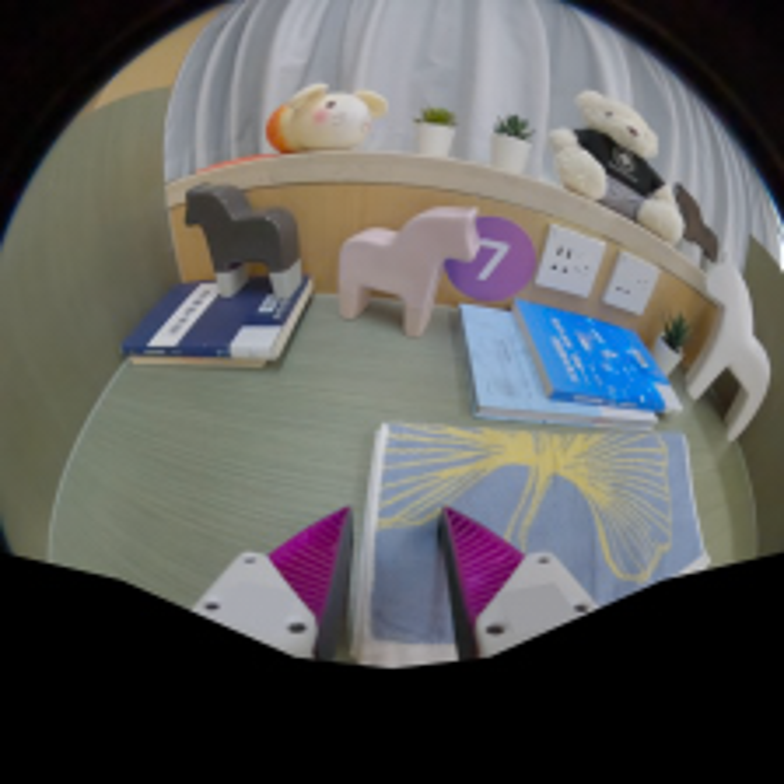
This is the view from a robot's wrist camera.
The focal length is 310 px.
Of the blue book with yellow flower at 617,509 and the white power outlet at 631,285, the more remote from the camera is the white power outlet.
